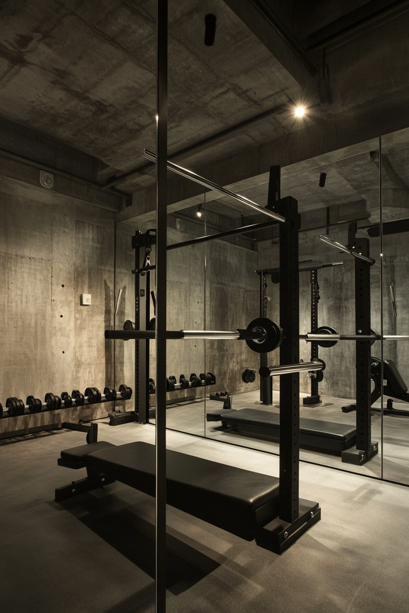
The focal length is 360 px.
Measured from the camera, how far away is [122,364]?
18.7 feet

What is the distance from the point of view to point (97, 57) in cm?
307

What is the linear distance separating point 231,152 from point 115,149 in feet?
4.82

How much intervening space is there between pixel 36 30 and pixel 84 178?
2.41m

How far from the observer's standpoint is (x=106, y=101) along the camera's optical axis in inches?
144

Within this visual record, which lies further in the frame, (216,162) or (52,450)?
(216,162)

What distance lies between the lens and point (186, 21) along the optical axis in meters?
2.69

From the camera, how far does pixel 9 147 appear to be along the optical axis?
4262 mm

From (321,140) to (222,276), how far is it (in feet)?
5.89

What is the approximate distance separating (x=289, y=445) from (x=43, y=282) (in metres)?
3.85

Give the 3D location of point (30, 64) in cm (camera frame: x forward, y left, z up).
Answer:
(318, 153, 213)

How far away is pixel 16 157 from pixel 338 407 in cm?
459

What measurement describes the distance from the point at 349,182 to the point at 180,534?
132 inches

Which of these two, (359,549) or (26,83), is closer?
(359,549)

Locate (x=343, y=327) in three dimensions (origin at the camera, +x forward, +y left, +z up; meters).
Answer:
(3.64, -1.40, -0.21)

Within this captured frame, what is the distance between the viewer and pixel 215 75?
326 cm

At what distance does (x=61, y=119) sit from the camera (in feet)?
13.2

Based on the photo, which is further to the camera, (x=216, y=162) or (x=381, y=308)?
(x=216, y=162)

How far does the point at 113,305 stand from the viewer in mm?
5648

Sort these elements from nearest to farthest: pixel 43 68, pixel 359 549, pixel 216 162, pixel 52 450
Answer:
1. pixel 359 549
2. pixel 43 68
3. pixel 52 450
4. pixel 216 162

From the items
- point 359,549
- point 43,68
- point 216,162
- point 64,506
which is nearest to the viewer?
point 359,549

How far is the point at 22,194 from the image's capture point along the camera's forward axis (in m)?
4.56

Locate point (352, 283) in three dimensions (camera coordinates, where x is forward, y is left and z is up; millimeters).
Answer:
(3600, -1472, 234)
